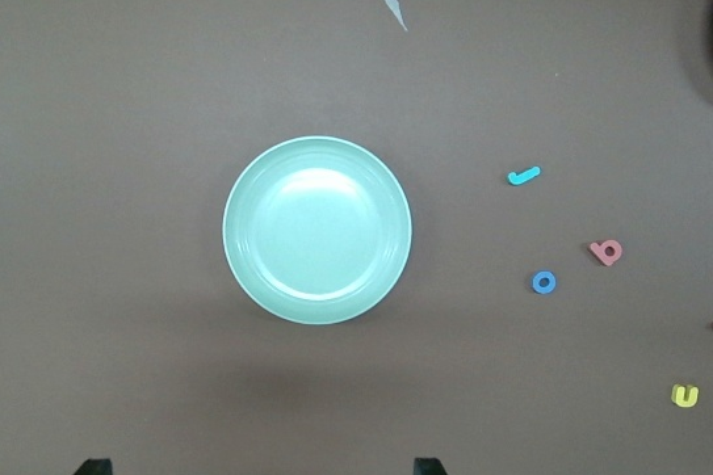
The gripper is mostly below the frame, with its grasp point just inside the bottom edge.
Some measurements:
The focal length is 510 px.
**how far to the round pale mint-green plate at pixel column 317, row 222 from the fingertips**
~16.1 inches

